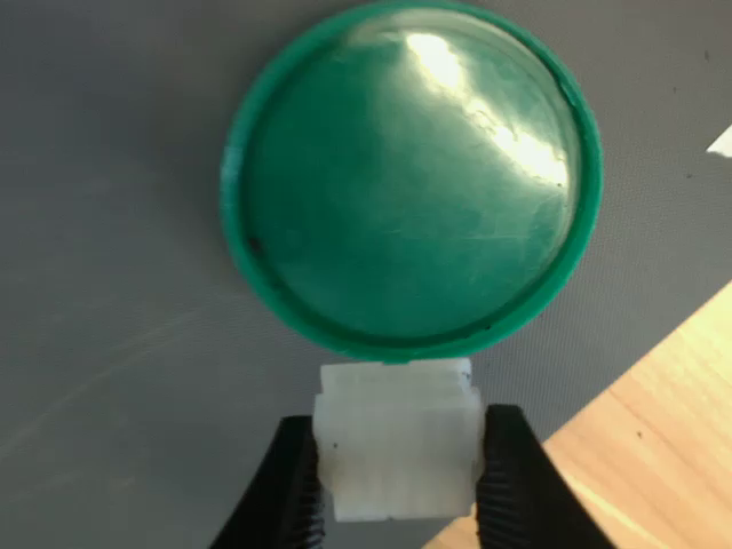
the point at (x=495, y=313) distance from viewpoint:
17.4 cm.
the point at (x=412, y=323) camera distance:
17.3 cm.
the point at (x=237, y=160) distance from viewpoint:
15.3 cm.
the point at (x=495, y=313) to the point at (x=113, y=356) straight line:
9.6 cm.
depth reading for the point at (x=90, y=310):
16.9 cm.
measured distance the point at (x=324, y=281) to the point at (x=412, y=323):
2.5 cm.
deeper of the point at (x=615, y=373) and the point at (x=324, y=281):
The point at (x=615, y=373).
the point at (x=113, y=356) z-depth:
17.4 cm.
